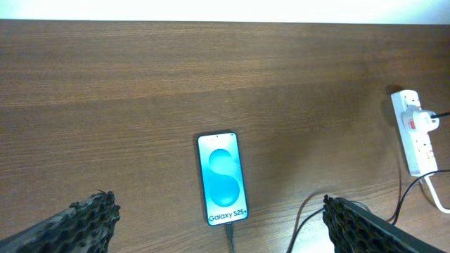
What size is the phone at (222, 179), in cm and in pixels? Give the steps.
Actual size ≈ 15.8 cm
Edge pixels: (217, 134), (228, 222)
Size in the image = √((228 − 217)² + (222 − 134)²) = 89 px
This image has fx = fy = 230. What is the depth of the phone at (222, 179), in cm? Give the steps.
Distance = focal length × actual size ÷ size in the image = 230 × 15.8 ÷ 89 = 40.8 cm
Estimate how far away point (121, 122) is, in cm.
39.0
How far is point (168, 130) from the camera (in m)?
0.408
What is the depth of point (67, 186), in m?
0.352
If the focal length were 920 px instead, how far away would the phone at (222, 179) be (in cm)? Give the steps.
Distance = focal length × actual size ÷ size in the image = 920 × 15.8 ÷ 89 = 163.3 cm
